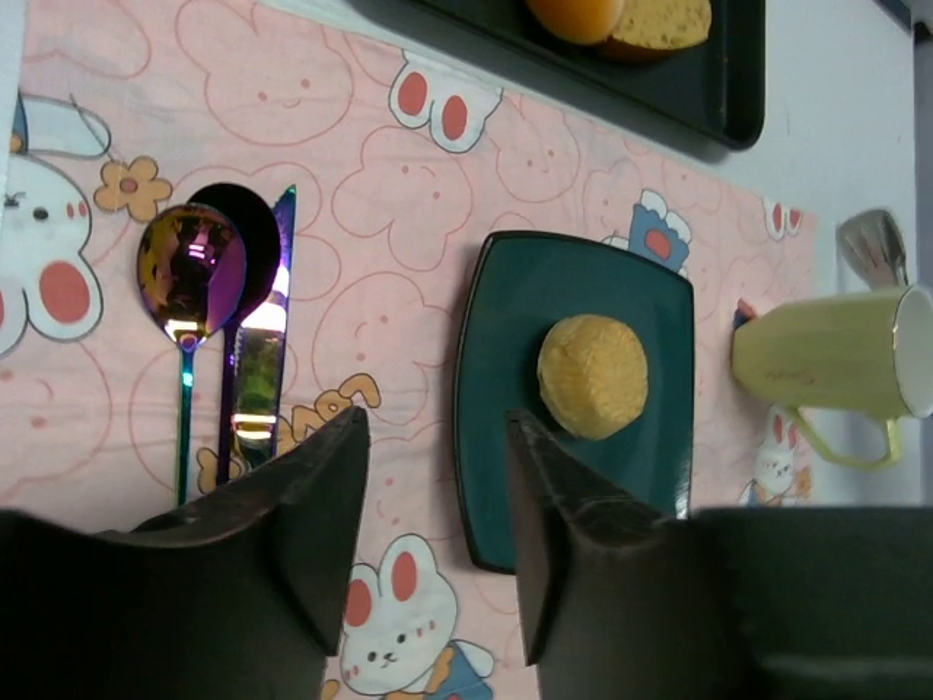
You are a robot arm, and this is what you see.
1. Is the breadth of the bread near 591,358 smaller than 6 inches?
yes
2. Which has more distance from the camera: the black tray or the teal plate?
the black tray
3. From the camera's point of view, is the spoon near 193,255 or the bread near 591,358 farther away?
the bread
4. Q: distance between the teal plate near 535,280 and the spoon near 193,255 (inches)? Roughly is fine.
7 inches
